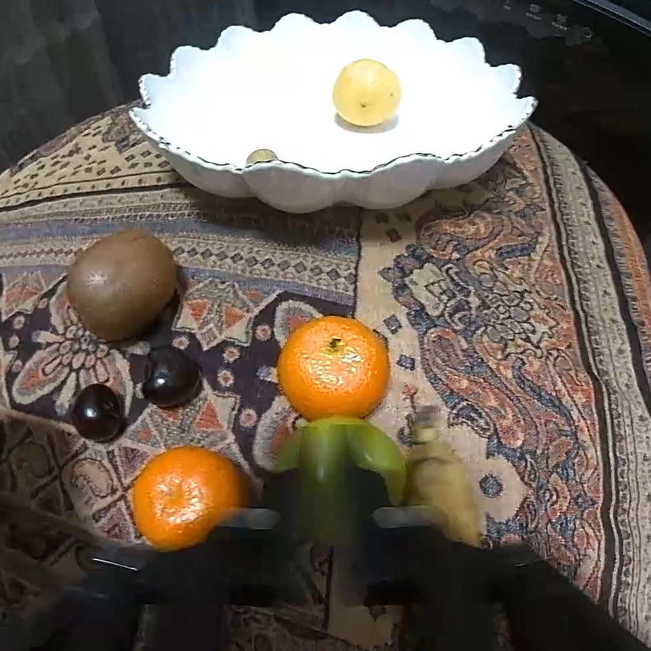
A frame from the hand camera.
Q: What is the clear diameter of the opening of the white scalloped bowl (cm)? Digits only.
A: 27
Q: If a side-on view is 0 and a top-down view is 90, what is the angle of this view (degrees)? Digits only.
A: 57
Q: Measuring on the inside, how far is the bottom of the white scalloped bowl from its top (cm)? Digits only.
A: 6
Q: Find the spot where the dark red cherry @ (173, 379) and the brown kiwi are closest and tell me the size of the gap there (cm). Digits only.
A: 2
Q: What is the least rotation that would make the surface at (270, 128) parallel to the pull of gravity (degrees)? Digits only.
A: 82
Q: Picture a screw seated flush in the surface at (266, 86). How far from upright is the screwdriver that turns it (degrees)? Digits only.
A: 28
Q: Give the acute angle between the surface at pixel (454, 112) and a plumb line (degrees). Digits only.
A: 55
